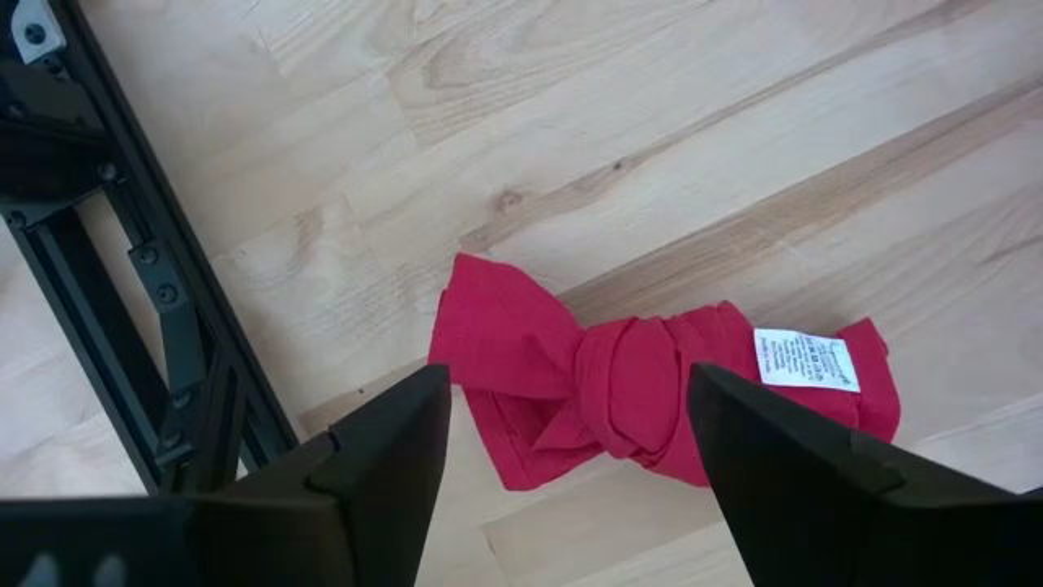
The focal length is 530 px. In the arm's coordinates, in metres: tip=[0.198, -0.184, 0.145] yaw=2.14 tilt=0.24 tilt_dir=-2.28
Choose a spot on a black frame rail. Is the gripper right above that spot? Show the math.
Black frame rail: pixel (201, 421)
Going straight down, the gripper lands at: (570, 307)
Gap right in the picture ≈ -0.159 m
Gap up in the picture ≈ -0.048 m
Picture right, in the arm's axes = (cos(yaw), sin(yaw)) = (cos(2.14), sin(2.14)) = (-0.539, 0.842)
Picture up, in the arm's axes = (-sin(yaw), cos(yaw)) = (-0.842, -0.539)
Move = gap right × picture right + gap up × picture up = -0.159 × (-0.539, 0.842) + (-0.048) × (-0.842, -0.539) = (0.126, -0.108) m
Goal = tip + move = (0.198, -0.184) + (0.126, -0.108) = (0.324, -0.292) m
Length of the move = √(0.126² + (-0.108)²) = 0.166 m
Lined up (within 0.02 m)? 0.166 ≥ 0.02, so no
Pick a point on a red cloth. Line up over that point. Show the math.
Red cloth: pixel (574, 390)
Going straight down, the gripper lands at: (570, 307)
Gap right in the picture ≈ 0.003 m
Gap up in the picture ≈ -0.035 m
Picture right, in the arm's axes = (cos(yaw), sin(yaw)) = (cos(2.14), sin(2.14)) = (-0.539, 0.842)
Picture up, in the arm's axes = (-sin(yaw), cos(yaw)) = (-0.842, -0.539)
Move = gap right × picture right + gap up × picture up = 0.003 × (-0.539, 0.842) + (-0.035) × (-0.842, -0.539) = (0.028, 0.021) m
Goal = tip + move = (0.198, -0.184) + (0.028, 0.021) = (0.226, -0.163) m
Length of the move = √(0.028² + 0.021²) = 0.035 m
Lined up already (within 0.02 m)? 0.035 ≥ 0.02, so no
